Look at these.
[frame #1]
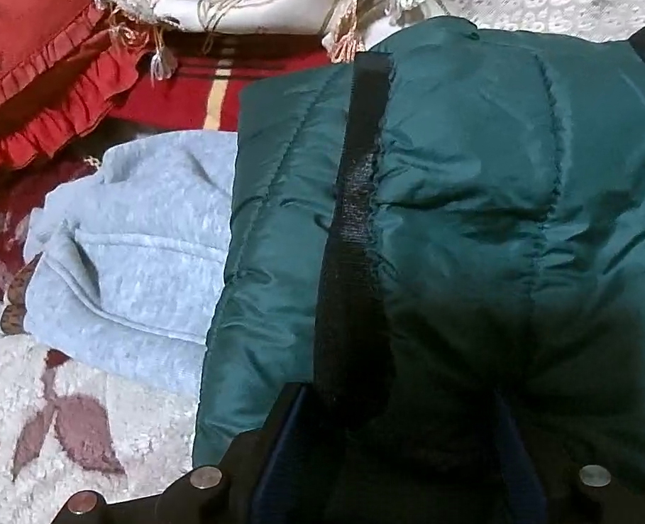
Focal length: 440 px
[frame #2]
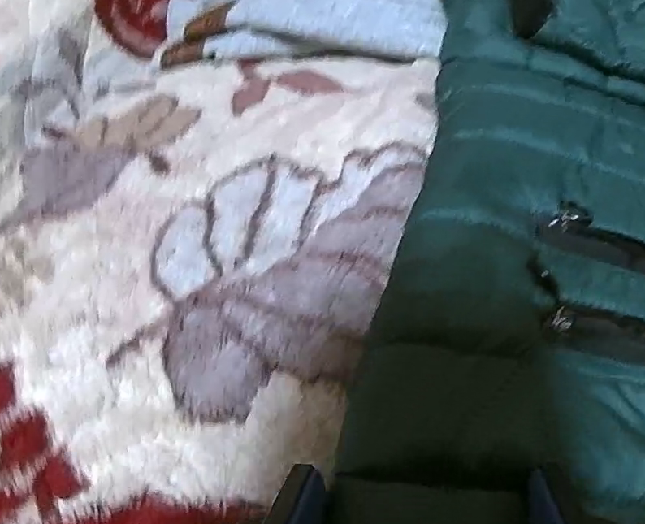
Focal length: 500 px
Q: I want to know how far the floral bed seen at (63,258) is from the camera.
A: Around 8.2 inches.
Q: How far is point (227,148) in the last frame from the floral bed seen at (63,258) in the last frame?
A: Around 3.7 inches.
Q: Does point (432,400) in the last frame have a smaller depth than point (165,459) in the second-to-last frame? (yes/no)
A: Yes.
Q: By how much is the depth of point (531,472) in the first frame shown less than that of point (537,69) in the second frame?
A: 6.9 inches.
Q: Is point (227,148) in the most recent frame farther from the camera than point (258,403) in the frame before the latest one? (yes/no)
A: Yes.
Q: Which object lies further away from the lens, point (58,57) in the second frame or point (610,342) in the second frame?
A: Point (58,57) in the second frame.
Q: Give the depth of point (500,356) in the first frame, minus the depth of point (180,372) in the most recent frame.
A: -2.6 inches.
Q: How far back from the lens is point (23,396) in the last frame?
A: Around 6.6 inches.
